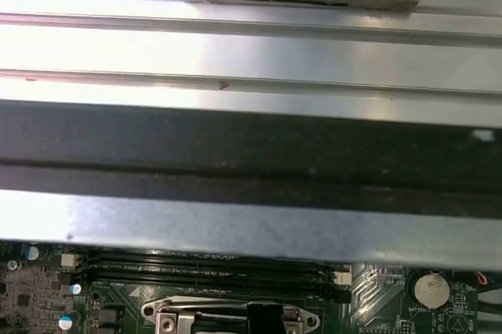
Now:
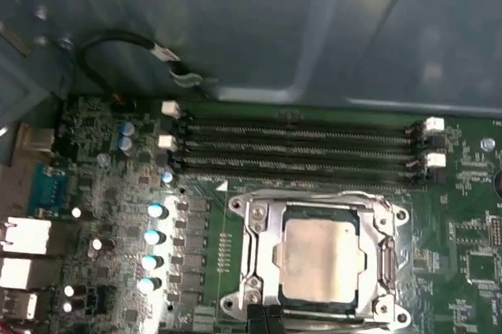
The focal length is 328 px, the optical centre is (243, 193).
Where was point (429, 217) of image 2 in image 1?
[340, 323]
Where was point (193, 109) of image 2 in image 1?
hidden
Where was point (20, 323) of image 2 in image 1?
out of view
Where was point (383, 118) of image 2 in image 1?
hidden
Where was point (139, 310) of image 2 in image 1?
out of view
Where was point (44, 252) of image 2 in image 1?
out of view
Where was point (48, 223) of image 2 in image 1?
out of view
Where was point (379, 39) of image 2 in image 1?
hidden
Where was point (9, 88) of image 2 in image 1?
out of view
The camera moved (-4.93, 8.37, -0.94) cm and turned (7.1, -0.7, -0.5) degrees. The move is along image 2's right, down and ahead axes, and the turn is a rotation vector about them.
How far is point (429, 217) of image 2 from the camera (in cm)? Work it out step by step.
Match in image 1: (340, 323)
Lens distortion: small
With the camera's turn undone = (340, 323) rotated by (-7.1, 0.7, 0.5) degrees = (349, 374)
Parallax in y = 374 - 217 = 157 px
Pixels from centre = 374 - 193 = 181 px
Depth = (focal length * move down - pixels from centre * move ahead) / parallax = (328 * 8.37 - 181 * (-0.94)) / 157 = (2745.36 - (-170.14)) / 157 = 2915.5 / 157 = 18.6 cm
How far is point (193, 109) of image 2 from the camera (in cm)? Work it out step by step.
Match in image 1: hidden, so can't triangulate
Depth ≈ 19.7 cm
